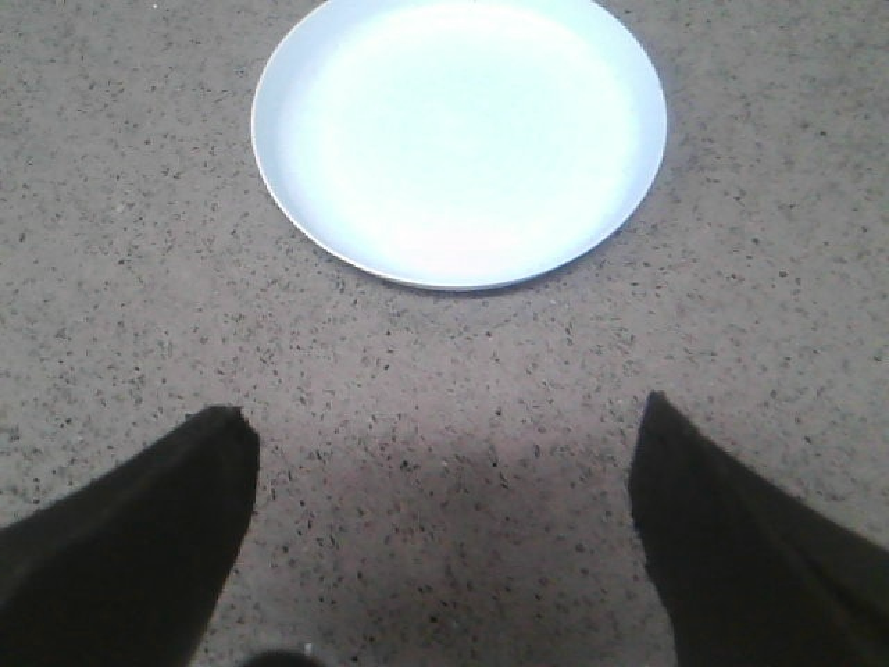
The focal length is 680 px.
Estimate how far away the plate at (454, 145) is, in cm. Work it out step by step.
Physical size ~ 17.8 cm
Edges: (253, 145), (663, 145)
Size in pixels = 663 - 253 = 410 px
Distance = focal length * physical size / size in pixels = 680 * 17.8 / 410 = 29.5 cm
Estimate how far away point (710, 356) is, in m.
0.27
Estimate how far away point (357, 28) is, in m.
0.34
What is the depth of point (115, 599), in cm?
7.7
